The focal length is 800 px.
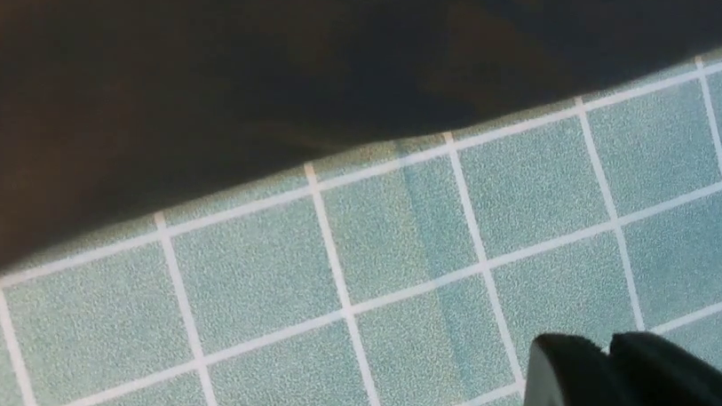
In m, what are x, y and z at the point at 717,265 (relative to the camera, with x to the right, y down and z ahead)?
(0.124, 0.022, 0.295)

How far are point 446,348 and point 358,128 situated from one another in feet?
0.25

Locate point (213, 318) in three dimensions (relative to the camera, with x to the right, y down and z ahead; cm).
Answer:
(-4.4, 3.4, 23.6)

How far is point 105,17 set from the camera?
22.5cm

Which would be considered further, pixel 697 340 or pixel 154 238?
pixel 697 340

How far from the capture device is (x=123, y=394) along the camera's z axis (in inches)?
8.97

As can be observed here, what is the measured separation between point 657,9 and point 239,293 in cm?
17.0

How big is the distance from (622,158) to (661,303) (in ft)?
0.17

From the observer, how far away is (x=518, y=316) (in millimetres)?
269

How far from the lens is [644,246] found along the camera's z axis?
285 millimetres

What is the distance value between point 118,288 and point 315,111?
3.10 inches

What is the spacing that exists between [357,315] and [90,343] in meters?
0.08

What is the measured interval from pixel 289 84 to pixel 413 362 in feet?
0.31

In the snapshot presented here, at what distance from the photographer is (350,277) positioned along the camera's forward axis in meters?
0.25

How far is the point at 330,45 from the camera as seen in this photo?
243 millimetres

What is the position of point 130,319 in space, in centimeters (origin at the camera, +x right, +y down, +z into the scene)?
(-6.7, 3.4, 22.8)

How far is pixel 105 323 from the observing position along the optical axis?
0.23 meters

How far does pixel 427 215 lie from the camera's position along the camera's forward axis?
0.849 feet

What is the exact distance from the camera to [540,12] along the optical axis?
0.873ft
